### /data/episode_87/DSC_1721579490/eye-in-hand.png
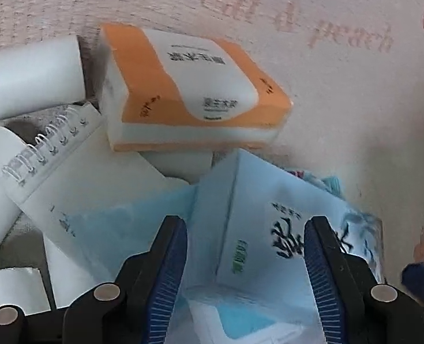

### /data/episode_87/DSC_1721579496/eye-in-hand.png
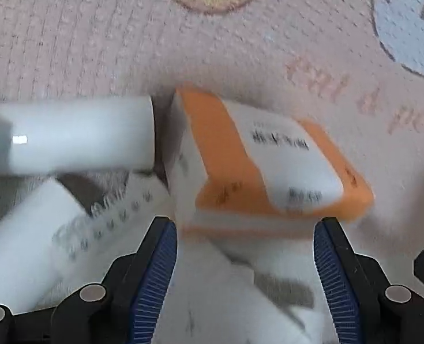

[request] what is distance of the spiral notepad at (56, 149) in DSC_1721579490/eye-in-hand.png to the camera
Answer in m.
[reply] It's roughly 0.180 meters from the lens.
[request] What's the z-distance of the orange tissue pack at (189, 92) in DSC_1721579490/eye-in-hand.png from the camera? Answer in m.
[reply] Somewhere near 0.175 meters.
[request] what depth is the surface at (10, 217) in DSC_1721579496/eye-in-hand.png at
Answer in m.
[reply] Roughly 0.161 meters.
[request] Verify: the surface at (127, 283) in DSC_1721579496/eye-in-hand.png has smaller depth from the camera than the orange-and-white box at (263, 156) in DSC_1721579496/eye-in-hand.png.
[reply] yes
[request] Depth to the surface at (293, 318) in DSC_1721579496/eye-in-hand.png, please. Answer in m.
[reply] Looks like 0.190 meters.
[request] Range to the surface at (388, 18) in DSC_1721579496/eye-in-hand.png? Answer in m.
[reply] 0.199 meters or so.
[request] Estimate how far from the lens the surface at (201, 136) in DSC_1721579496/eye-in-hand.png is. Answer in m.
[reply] 0.169 meters, roughly.
